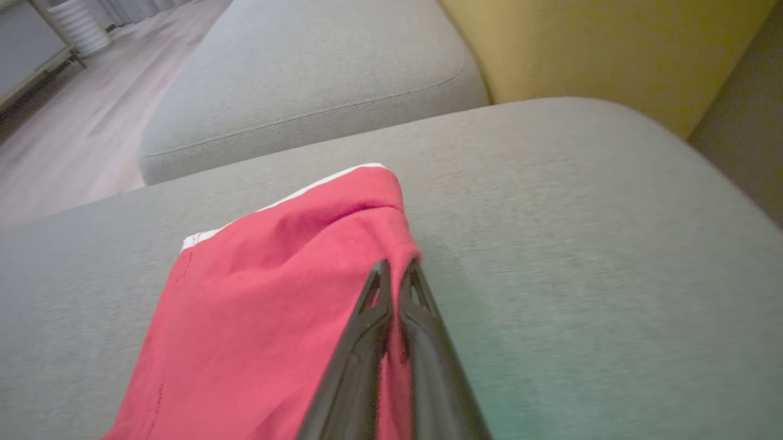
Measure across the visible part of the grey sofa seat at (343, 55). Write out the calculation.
Real size ≈ 49.8 cm
Endpoints: (163, 99), (455, 29)
Size in the image = sqrt((455 - 163)^2 + (99 - 29)^2) = 300 px
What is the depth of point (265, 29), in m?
0.562
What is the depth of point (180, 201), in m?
0.275
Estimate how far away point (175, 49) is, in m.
1.840
